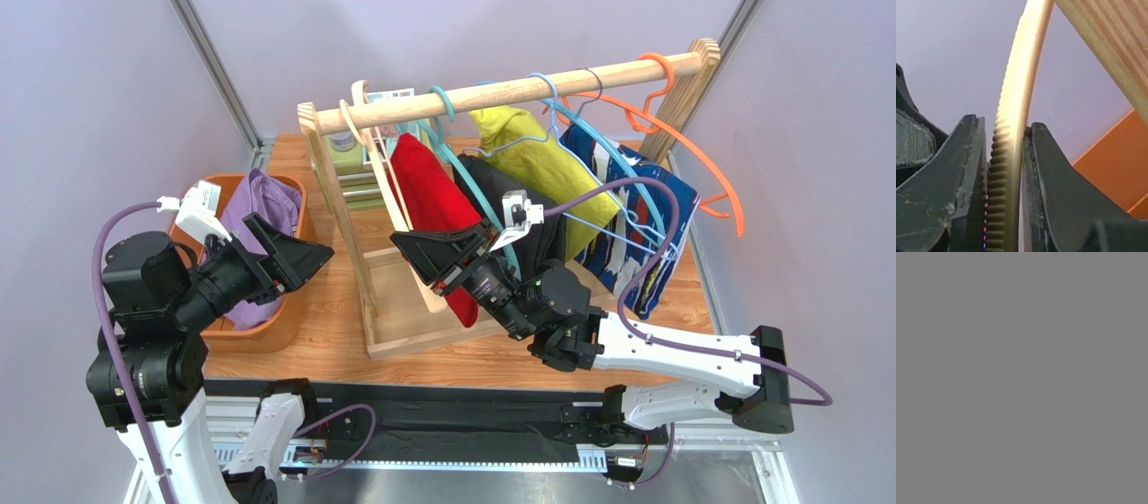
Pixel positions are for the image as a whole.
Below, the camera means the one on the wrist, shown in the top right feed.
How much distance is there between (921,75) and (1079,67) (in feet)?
0.701

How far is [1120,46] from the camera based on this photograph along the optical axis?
0.256 meters

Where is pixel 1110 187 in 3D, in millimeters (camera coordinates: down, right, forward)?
(83, 122, 765)

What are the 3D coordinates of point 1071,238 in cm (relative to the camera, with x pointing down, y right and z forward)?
(1.5, 0.6, 7.5)

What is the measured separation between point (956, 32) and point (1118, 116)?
25.8 cm

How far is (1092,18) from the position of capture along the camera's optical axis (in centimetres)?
24.9

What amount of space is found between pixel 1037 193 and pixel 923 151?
0.136 m

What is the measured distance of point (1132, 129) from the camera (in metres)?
0.767

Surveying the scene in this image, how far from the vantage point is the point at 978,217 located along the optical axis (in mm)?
106

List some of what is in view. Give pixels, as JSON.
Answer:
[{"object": "hanger", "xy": [1035, 21]}]

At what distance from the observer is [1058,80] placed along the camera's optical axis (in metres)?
0.733

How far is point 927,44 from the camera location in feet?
2.224

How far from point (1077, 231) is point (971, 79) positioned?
631 millimetres

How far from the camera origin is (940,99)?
0.696m

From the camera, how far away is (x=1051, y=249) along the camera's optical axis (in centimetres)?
7.1
